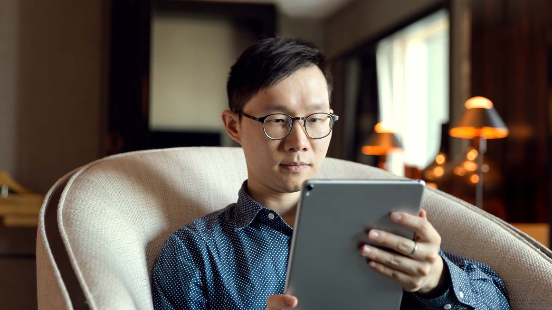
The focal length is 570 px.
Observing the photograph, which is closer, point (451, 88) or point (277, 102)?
point (277, 102)

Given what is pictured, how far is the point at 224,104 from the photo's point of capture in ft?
20.6

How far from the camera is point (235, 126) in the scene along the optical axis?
1.20m

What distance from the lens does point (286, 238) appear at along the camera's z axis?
1129 millimetres

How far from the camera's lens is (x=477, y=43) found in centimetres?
404

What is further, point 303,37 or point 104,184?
point 303,37

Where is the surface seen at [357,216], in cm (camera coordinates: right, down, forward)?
(12, 9, 83)

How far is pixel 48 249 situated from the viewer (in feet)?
2.97

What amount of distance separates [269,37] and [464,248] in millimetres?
602

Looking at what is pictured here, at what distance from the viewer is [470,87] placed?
4102 mm

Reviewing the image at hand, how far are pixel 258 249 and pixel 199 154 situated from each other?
0.34 meters

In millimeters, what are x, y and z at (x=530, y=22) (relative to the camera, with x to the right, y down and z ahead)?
(1563, -817, 3531)

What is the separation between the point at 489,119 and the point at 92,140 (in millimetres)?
1927

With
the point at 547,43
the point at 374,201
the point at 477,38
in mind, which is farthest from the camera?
the point at 477,38

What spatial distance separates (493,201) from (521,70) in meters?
0.94

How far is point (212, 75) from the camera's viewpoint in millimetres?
6384

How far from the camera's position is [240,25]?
6530 millimetres

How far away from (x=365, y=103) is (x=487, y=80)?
3153mm

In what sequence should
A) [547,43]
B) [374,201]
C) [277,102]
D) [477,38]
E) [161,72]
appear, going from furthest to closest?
[161,72], [477,38], [547,43], [277,102], [374,201]

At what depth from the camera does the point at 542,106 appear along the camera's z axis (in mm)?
3391

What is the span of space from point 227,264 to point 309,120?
312mm

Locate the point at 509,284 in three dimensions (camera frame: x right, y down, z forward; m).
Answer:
(0.45, 0.25, 1.12)

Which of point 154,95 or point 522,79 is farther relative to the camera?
point 154,95
